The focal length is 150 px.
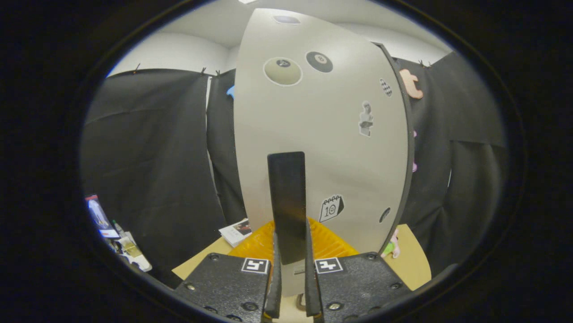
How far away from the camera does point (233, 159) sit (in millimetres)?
825

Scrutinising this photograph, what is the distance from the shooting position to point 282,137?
11.3cm

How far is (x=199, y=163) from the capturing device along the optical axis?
31.31 inches

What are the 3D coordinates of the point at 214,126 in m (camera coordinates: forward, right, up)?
(0.808, -0.484, 0.298)

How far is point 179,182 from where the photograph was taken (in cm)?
69.7

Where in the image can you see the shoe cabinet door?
[331, 134]

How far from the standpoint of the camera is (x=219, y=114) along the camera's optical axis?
2.619ft

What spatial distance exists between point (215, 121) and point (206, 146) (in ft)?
0.626

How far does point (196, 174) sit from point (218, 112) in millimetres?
470

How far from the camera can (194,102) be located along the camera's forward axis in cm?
71.1

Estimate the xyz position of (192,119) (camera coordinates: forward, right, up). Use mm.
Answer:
(726, -620, 348)

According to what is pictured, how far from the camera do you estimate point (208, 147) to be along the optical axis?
838 millimetres

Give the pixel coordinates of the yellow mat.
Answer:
(329, 244)

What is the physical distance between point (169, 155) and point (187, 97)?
1.450 feet

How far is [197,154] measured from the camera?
782 mm
